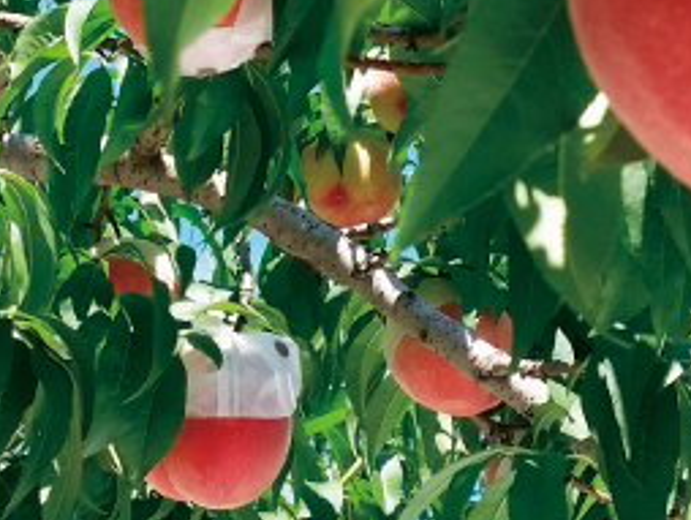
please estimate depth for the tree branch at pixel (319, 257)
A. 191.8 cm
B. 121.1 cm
B.

